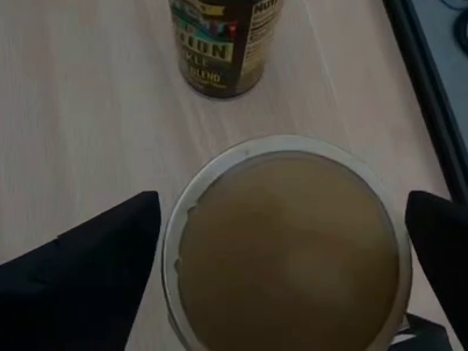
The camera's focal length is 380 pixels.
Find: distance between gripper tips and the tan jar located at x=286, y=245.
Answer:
Around 0.015 m, I'd say.
